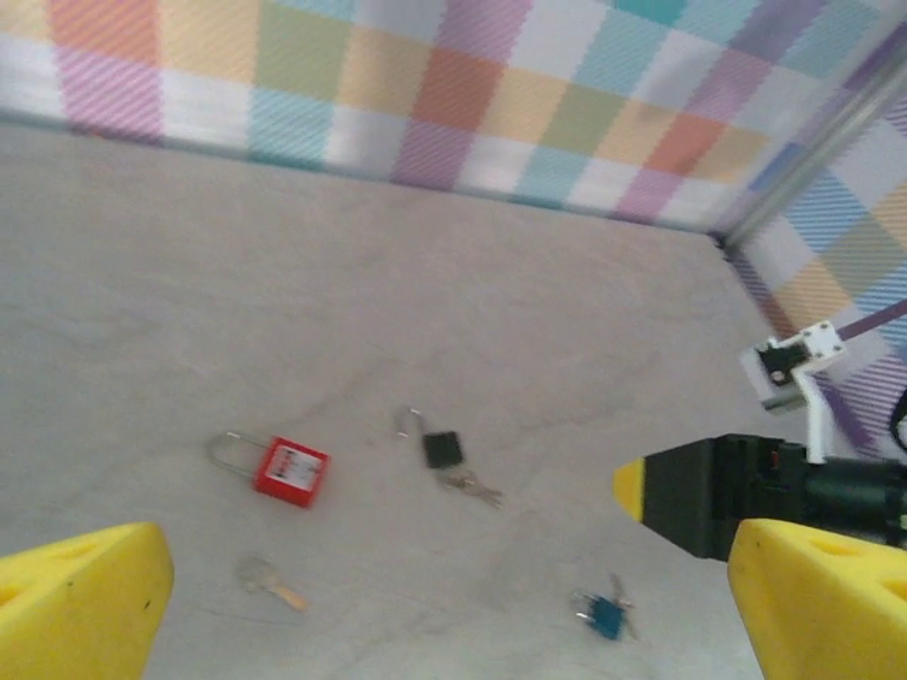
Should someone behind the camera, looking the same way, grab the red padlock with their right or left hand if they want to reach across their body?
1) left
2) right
2) right
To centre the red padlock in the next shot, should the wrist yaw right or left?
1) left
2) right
1) left
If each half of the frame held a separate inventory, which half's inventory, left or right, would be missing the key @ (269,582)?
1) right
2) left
1) right
